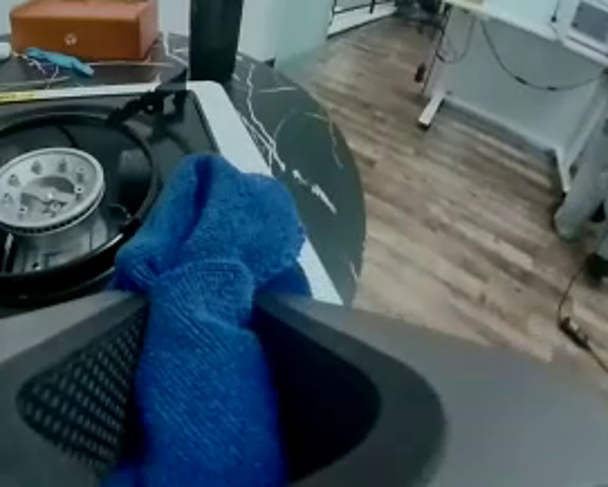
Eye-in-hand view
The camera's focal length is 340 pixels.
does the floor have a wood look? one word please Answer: yes
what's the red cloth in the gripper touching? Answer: the cloth is blue, not red
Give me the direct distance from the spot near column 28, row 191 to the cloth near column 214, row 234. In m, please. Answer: approx 0.13 m
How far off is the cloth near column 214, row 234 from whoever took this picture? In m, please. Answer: The depth is 0.11 m.
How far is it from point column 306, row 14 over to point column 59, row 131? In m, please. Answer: Around 2.45 m.
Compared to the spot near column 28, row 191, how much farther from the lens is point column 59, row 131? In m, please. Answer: Depth difference is 0.03 m.
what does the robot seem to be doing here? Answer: it seems to be wiping down a stove-like appliance with a cloth held in its gripper.
